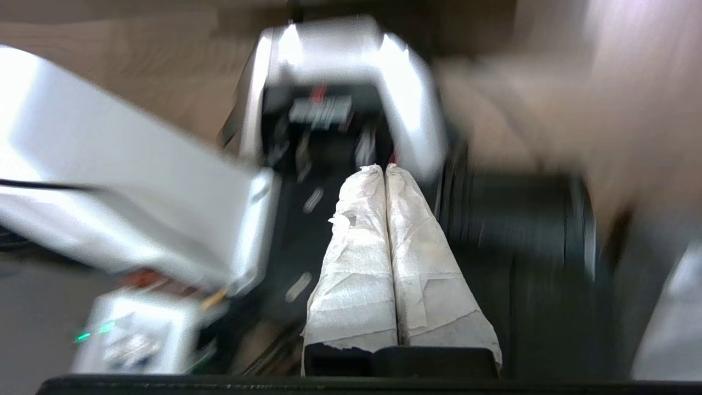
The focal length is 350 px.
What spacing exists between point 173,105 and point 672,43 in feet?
4.374

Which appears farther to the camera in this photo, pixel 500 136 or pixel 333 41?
pixel 500 136

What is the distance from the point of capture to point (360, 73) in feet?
2.232

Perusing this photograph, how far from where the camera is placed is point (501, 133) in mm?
868

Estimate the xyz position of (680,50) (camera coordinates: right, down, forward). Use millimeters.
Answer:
(642, -292, 694)

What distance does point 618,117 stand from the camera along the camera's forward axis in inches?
30.46

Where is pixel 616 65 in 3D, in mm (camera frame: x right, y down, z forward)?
(550, -281, 736)

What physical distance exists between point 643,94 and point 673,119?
0.079 m

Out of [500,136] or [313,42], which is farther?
[500,136]

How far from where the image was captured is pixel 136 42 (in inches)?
45.48

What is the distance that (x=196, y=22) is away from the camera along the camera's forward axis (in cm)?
105.3

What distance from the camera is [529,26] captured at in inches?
30.37

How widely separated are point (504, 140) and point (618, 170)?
259 mm

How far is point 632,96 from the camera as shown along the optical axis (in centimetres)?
74.7

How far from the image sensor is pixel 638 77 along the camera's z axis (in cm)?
73.2

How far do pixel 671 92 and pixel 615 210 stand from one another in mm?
274

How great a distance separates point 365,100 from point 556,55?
44.1 centimetres

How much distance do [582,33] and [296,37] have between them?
59.5 cm

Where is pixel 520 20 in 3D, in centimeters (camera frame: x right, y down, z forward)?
(36.4, -39.2, 77.2)

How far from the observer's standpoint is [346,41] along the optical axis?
0.668 meters
